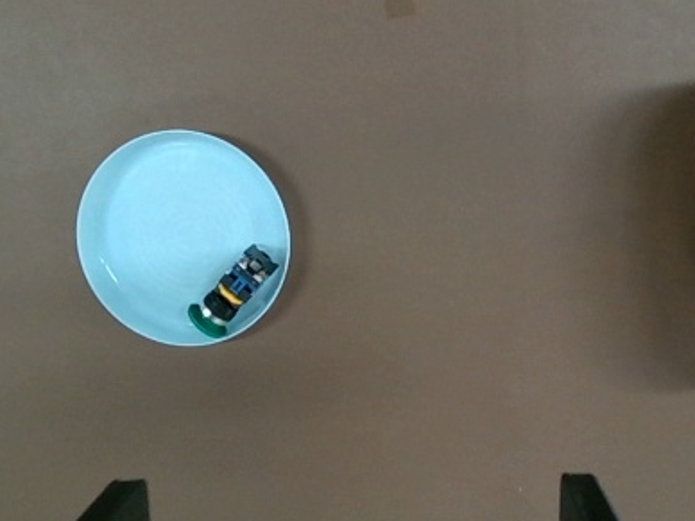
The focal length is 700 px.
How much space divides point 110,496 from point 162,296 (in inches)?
19.33

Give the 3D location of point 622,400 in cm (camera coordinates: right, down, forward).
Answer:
(23.6, 12.0, 58.3)

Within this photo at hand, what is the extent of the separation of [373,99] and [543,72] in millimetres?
140

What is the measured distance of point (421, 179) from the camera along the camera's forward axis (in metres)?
0.57

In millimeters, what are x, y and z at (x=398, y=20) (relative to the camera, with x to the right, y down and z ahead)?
(42, -195, 552)

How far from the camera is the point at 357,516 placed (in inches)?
25.20

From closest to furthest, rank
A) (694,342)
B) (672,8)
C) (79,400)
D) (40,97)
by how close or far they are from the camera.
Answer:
(672,8) < (694,342) < (40,97) < (79,400)

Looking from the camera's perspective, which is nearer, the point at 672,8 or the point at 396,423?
the point at 672,8

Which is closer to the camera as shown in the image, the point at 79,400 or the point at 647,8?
the point at 647,8

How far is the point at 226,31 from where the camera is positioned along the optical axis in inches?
22.66

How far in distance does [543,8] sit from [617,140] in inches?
4.80

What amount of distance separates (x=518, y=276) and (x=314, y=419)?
22.1cm

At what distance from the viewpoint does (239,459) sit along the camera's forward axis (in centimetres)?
64.7

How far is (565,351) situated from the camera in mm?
583

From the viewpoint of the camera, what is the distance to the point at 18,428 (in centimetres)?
67.5

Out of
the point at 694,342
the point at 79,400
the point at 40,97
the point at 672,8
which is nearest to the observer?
the point at 672,8

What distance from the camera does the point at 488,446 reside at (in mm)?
609

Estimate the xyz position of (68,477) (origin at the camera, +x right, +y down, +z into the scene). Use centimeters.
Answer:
(-25.8, 20.1, 67.7)

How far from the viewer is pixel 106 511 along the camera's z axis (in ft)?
0.46

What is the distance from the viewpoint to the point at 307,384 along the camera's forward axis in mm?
623

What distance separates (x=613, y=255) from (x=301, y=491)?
34.7 centimetres

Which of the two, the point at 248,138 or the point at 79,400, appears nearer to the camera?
the point at 248,138

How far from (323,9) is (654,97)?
0.910 feet
